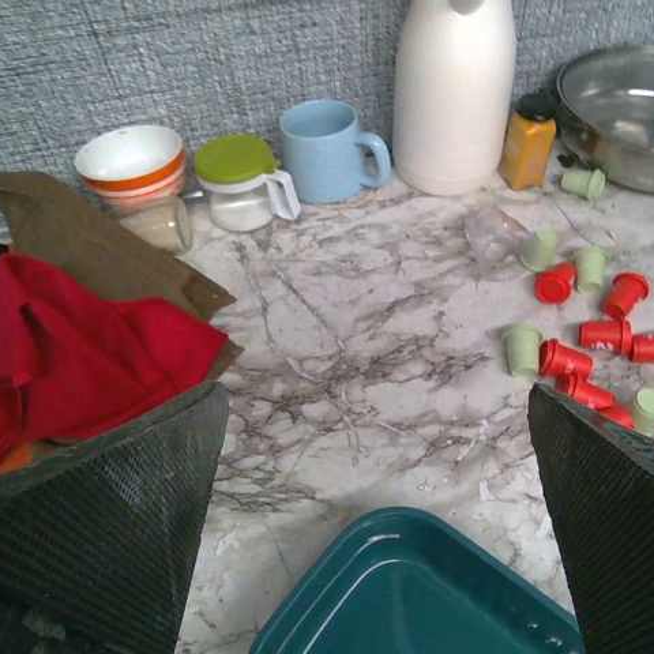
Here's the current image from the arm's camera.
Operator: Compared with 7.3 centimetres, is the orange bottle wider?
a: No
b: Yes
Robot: a: No
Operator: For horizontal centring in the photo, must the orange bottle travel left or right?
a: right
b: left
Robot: b: left
